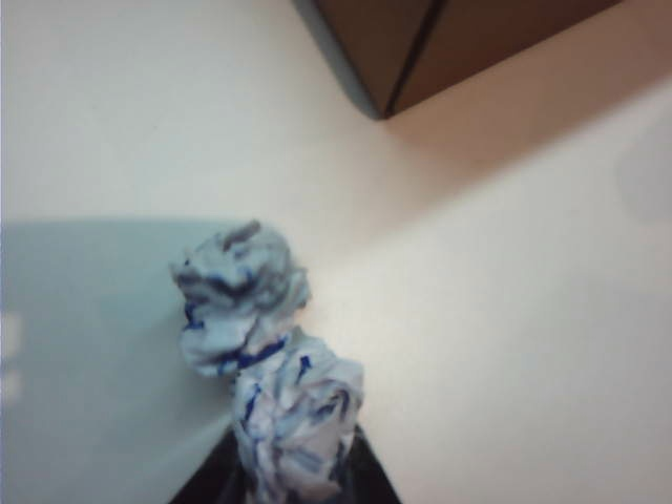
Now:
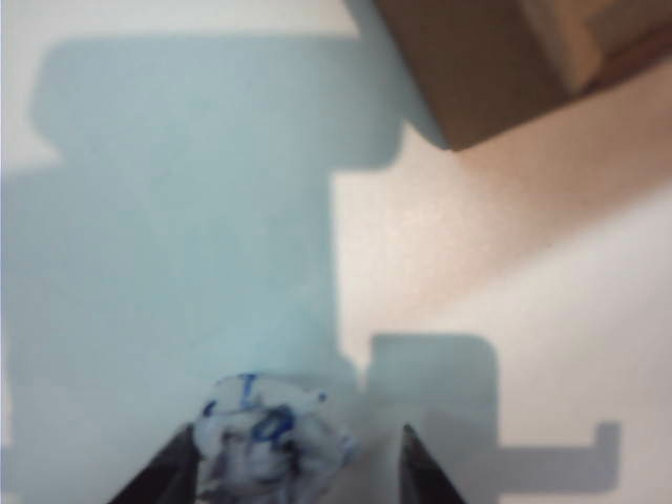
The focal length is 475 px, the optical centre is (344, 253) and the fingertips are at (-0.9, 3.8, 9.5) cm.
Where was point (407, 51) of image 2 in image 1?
[342, 36]
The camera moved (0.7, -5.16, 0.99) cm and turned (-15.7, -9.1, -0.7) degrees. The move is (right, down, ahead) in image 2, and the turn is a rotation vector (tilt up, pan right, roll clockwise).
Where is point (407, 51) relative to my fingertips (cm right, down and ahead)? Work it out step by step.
Same point in image 1: (342, 36)
Lens distortion: small
Without the rotation = (342, 36) rotated by (15.7, 9.1, 0.7) degrees = (430, -154)
Shift in y = -154 − 51 = -205 px
Pixels from centre = -154 − 253 = -407 px
Depth = (focal length × move down − pixels from centre × move ahead) / shift = (475 × (-5.16) − (-407) × 0.99) / (-205) = (-2451 − (-402.93)) / (-205) = -2048.07 / (-205) = 10.0 cm
Right of the camera = (x − centre x) × depth / focal length = (407 − 344) × 10.0 / 475 = 1.3 cm
Down from the camera = (y − centre y) × depth / focal length = (51 − 253) × 10.0 / 475 = -4.3 cm
Offset = (right, down, depth) − fingertips = (1.3, -4.3, 10.0) − (-0.9, 3.8, 9.5) = (2.2, -8.1, 0.5) cm
Between the fingers? no
